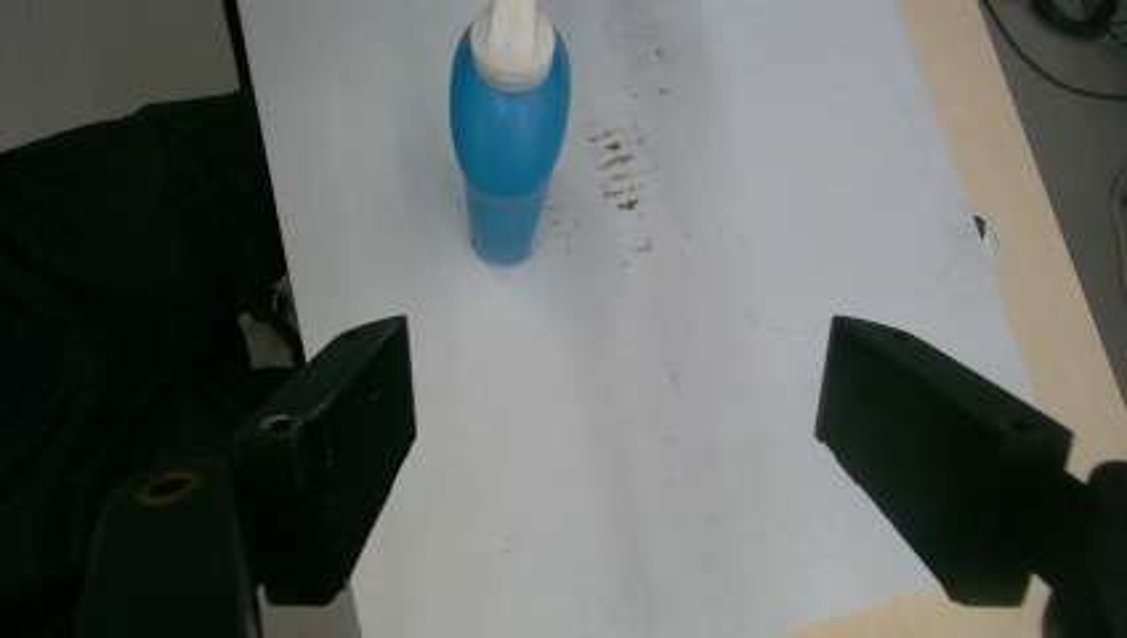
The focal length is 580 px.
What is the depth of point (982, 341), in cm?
43.3
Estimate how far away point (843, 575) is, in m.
0.398
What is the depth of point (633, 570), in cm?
38.4
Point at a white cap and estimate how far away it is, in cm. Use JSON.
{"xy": [511, 33], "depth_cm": 21.8}
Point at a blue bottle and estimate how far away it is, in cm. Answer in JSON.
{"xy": [511, 78], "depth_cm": 22.8}
